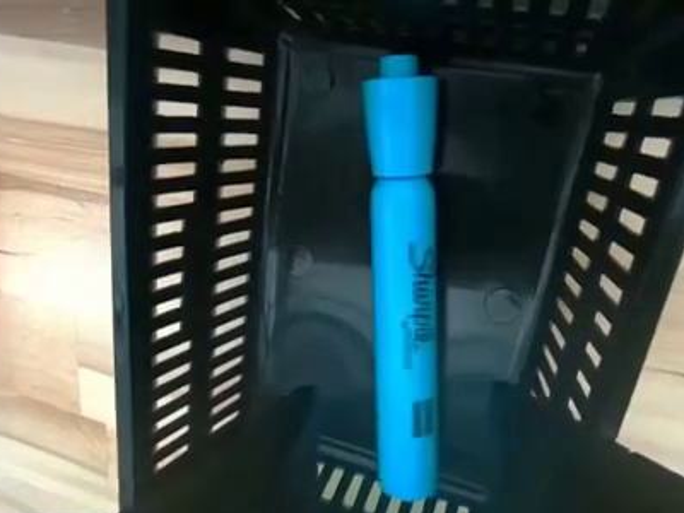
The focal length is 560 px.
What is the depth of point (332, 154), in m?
0.158
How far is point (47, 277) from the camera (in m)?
0.209
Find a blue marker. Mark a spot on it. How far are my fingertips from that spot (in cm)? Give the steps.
Where the fingertips would meet: pixel (406, 406), depth ≈ 10.9 cm
Blue marker: pixel (404, 276), depth ≈ 14.6 cm
Ahead = object depth − fingertip depth = 14.6 − 10.9 = 3.7 cm
Right of the fingertips ≈ 0.3 cm
Down from the fingertips ≈ -2.8 cm
Distance = √(ahead² + right² + down²) = √(3.7² + 0.3² + (-2.8)²) = 4.6 cm
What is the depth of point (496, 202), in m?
0.148
